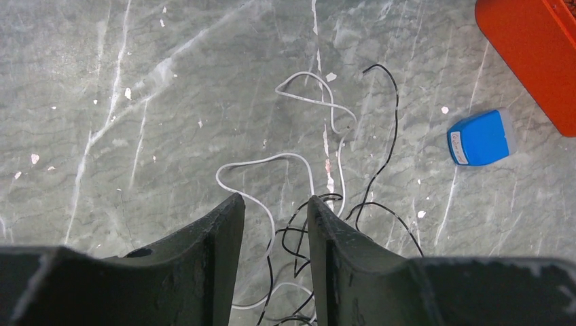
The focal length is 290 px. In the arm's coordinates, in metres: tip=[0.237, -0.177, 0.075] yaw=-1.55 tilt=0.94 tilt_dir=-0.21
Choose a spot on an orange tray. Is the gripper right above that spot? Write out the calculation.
Orange tray: pixel (526, 26)
Spot straight below the gripper: (251, 189)
Gap right in the image ≈ 0.221 m
Gap up in the image ≈ 0.134 m
Image right, in the arm's axes = (cos(yaw), sin(yaw)) = (cos(-1.55), sin(-1.55)) = (0.021, -1.000)
Image up, in the arm's axes = (-sin(yaw), cos(yaw)) = (1.000, 0.021)
Move = gap right × image right + gap up × image up = 0.221 × (0.021, -1.000) + 0.134 × (1.000, 0.021) = (0.139, -0.218) m
Goal = tip + move = (0.237, -0.177) + (0.139, -0.218) = (0.376, -0.395) m
Length of the move = √(0.139² + (-0.218)²) = 0.259 m
Lined up (within 0.02 m)? 0.259 ≥ 0.02, so no
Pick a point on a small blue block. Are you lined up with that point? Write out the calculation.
Small blue block: pixel (481, 136)
Spot straight below the gripper: (251, 189)
Gap right in the image ≈ 0.191 m
Gap up in the image ≈ 0.044 m
Image right, in the arm's axes = (cos(yaw), sin(yaw)) = (cos(-1.55), sin(-1.55)) = (0.021, -1.000)
Image up, in the arm's axes = (-sin(yaw), cos(yaw)) = (1.000, 0.021)
Move = gap right × image right + gap up × image up = 0.191 × (0.021, -1.000) + 0.044 × (1.000, 0.021) = (0.048, -0.190) m
Goal = tip + move = (0.237, -0.177) + (0.048, -0.190) = (0.285, -0.367) m
Length of the move = √(0.048² + (-0.190)²) = 0.196 m
Lined up (within 0.02 m)? 0.196 ≥ 0.02, so no
